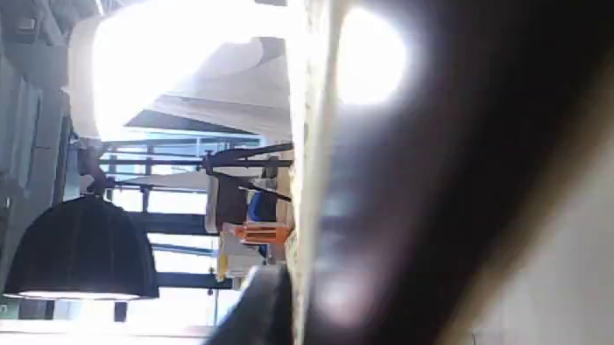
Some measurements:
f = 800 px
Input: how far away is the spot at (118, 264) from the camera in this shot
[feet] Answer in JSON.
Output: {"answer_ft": 13.1}
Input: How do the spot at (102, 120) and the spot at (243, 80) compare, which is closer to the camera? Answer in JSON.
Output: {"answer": "spot at (102, 120)"}
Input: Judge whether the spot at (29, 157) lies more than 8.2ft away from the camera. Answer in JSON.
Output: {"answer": true}
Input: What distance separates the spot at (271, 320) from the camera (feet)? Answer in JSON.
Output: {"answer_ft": 0.3}
